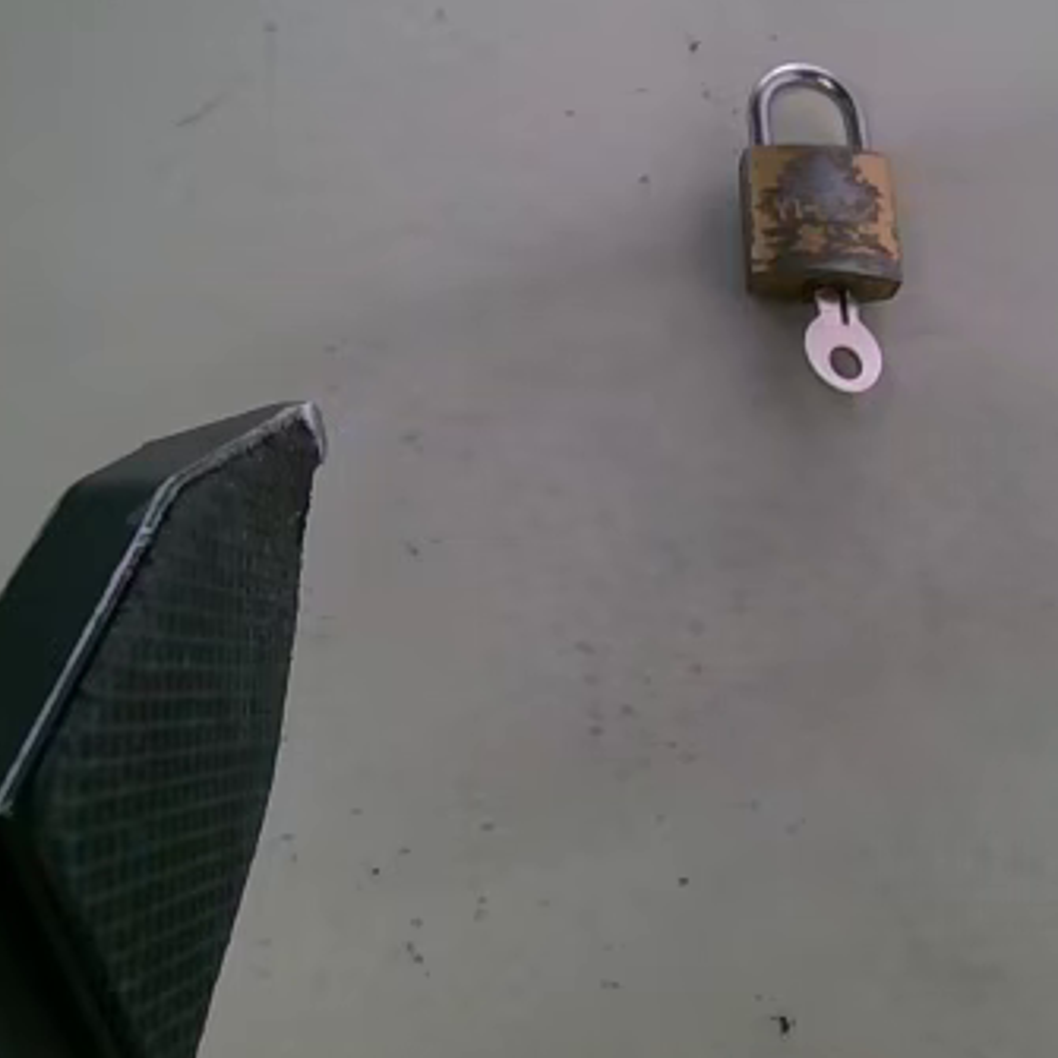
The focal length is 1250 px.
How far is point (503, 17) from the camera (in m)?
0.219
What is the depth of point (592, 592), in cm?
17.3
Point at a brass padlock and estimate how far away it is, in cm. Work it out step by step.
Pixel: (816, 197)
Opposite edges: (744, 187), (893, 179)
Size in pixels = √((893 - 744)² + (187 - 179)²) = 149 px
Actual size ≈ 2.4 cm
Depth = focal length × actual size / size in pixels = 1250 × 2.4 / 149 = 20.1 cm
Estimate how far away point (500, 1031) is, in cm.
13.9
